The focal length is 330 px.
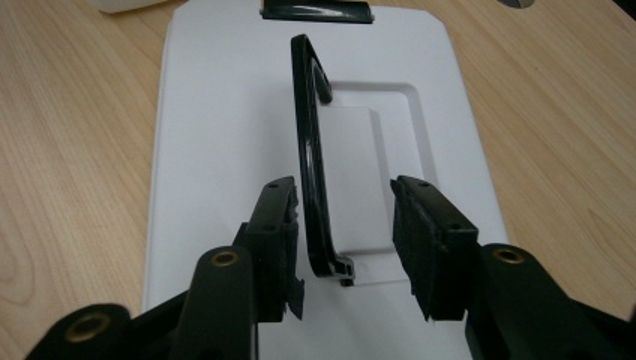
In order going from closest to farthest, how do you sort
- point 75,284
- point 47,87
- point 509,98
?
point 75,284 < point 47,87 < point 509,98

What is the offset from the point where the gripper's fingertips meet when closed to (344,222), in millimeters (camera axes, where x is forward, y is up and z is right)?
(44, -12, 4)

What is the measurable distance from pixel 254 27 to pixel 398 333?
0.577ft

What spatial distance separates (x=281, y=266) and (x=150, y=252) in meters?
0.09

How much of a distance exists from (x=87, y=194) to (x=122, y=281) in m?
0.05

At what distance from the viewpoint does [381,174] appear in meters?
0.17

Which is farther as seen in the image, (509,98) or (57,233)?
(509,98)

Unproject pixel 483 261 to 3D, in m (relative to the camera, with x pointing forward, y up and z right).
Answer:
(0.069, -0.017, 0.035)

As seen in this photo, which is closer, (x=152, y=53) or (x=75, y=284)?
(x=75, y=284)

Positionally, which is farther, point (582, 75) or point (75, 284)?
point (582, 75)

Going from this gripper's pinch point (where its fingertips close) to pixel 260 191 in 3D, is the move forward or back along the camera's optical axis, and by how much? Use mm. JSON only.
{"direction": "forward", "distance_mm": 41}

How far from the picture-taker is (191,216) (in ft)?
0.48

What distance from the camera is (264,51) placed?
18.1cm

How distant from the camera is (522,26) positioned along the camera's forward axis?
0.26m

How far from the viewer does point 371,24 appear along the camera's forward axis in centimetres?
19.9

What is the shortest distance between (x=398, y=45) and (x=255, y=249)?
0.17 meters

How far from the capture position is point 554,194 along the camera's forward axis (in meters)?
0.21

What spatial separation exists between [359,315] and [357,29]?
6.31 inches

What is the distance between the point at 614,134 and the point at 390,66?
7.16 inches

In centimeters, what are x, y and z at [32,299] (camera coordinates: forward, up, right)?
(14.8, -5.4, -13.0)

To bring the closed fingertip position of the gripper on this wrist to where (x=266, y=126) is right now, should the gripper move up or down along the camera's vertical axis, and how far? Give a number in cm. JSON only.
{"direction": "up", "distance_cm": 3.6}

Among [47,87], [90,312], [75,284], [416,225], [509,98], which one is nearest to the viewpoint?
[90,312]

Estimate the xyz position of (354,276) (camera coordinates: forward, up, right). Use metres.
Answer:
(0.144, -0.042, 0.017)

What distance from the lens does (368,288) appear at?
14.6cm

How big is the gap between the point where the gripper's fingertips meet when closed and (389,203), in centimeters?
6.0

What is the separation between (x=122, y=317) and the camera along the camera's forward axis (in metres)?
0.06

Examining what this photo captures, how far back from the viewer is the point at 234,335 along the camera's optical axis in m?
0.05
